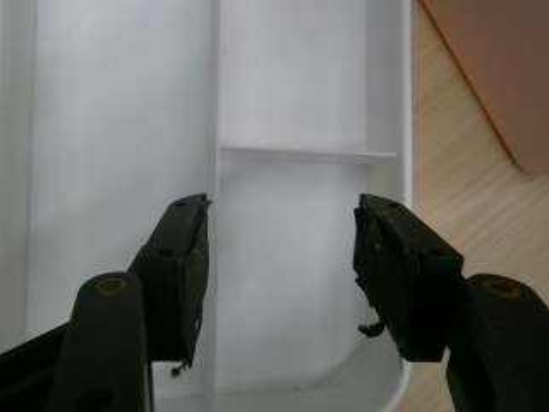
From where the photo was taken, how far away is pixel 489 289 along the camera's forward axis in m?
0.07

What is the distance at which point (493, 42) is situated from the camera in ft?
0.56

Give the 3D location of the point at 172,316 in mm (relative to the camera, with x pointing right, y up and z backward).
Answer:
(-21, -23, -76)

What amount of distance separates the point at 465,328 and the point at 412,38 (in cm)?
16.5

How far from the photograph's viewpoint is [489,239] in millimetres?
198

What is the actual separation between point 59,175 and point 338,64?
13.5cm

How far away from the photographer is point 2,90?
4.78 inches

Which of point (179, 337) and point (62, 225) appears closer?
point (179, 337)

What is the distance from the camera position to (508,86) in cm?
17.6

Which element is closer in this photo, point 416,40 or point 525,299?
point 525,299

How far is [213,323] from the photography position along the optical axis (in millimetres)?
152

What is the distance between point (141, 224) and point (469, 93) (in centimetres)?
17.5

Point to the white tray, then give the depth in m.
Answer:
(120, 129), 0.154 m

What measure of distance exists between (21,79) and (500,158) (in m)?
0.23

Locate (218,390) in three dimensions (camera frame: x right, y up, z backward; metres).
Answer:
(-0.024, -0.080, -0.160)

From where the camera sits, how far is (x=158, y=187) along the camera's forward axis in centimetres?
15.7

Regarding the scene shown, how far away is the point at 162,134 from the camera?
0.16 metres
